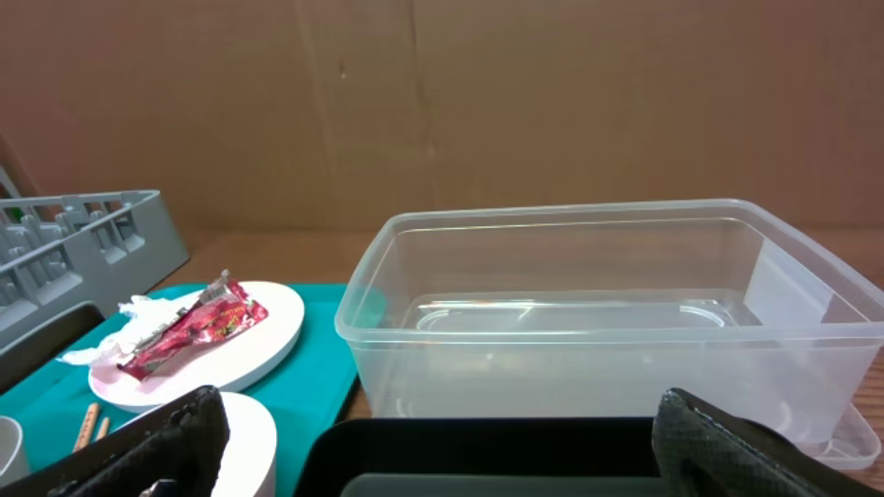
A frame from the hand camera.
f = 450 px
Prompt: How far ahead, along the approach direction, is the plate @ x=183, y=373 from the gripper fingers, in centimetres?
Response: 24.2

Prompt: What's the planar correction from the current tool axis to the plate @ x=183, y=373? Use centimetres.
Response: 23.0 left and 19.7 down

